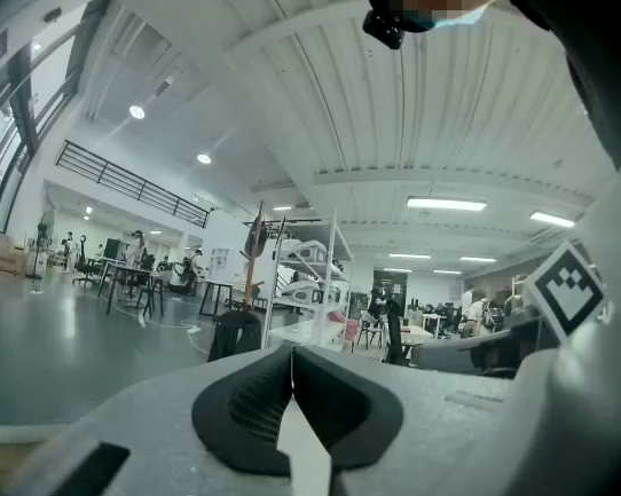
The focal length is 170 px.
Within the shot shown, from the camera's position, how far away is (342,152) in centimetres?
219.1

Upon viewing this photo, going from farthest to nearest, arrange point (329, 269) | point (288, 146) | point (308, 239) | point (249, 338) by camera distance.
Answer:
point (308, 239) → point (288, 146) → point (329, 269) → point (249, 338)

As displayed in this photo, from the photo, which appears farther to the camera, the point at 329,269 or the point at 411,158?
the point at 411,158

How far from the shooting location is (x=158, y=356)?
114.3cm

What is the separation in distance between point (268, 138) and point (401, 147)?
1.601 metres

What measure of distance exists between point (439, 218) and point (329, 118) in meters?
3.195

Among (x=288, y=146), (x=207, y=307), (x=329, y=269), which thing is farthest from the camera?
(x=207, y=307)

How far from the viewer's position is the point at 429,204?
2.294m

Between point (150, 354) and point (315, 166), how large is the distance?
10.389 feet

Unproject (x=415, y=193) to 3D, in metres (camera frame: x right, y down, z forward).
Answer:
(1.796, -0.953, 2.729)

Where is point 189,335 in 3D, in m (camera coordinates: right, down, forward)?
(-1.668, 1.204, 1.878)

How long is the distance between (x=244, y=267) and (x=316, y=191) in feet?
12.816

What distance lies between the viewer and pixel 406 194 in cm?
282.6

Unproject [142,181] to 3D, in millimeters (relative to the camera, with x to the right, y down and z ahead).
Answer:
(-5290, -2297, 3929)

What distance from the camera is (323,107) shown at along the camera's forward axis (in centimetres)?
157.2

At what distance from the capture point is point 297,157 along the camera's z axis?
7.097 ft

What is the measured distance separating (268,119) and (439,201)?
2409 mm

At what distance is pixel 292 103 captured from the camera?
5.006 feet

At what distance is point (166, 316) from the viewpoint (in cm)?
230.2

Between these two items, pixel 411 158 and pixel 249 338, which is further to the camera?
pixel 411 158

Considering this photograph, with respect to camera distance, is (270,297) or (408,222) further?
(408,222)

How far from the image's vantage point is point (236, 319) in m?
0.900

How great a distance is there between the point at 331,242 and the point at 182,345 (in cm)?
210.6
